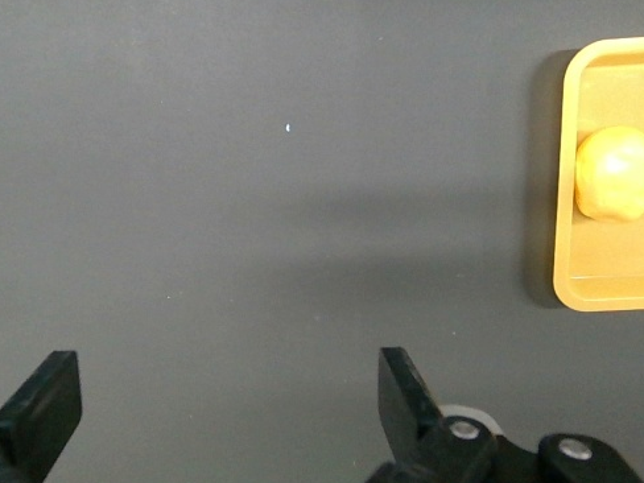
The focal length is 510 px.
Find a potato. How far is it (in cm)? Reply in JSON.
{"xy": [614, 174], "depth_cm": 46.0}
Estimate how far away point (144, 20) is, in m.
0.492
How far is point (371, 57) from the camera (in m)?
0.493
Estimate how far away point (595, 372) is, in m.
0.551
